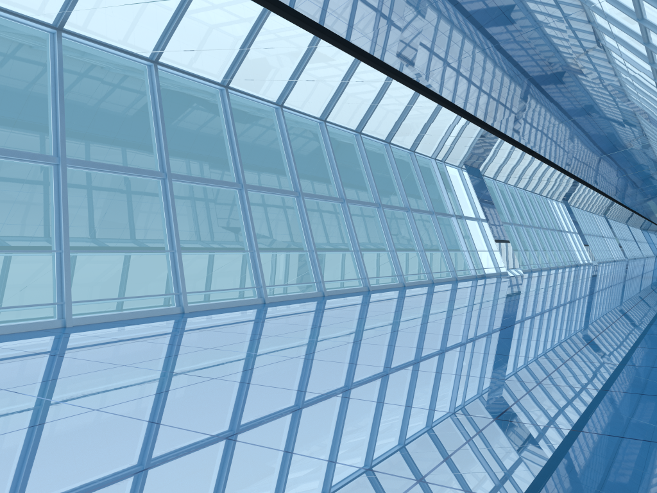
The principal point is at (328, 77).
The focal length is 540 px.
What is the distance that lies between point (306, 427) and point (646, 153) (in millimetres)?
19432

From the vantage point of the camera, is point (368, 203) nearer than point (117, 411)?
No

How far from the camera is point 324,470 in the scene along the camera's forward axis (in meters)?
2.19

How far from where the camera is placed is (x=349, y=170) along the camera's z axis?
136ft

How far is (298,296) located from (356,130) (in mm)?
6255

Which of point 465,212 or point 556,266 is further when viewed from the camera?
point 556,266

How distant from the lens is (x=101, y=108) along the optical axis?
185ft

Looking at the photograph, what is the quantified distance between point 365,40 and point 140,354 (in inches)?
176

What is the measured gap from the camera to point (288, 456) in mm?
2353

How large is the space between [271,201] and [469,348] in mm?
40731

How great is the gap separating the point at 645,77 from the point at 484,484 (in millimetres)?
10827

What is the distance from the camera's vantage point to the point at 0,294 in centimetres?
5219

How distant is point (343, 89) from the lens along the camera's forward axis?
34.2 feet

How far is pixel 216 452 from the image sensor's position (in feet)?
7.94

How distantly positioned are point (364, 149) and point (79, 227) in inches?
1820

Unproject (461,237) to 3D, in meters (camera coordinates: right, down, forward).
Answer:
(5.00, 6.04, 20.42)

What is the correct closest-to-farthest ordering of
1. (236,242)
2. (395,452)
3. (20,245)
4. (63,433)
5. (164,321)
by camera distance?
(395,452) → (63,433) → (164,321) → (236,242) → (20,245)

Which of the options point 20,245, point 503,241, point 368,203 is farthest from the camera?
point 20,245

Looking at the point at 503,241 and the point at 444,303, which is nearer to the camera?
the point at 444,303

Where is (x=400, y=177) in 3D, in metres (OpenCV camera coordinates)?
(2.38, 3.33, 18.04)

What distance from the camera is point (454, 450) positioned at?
7.88 feet

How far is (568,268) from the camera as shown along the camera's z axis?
29634mm

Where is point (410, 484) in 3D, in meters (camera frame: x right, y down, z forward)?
(0.31, 1.54, 2.05)
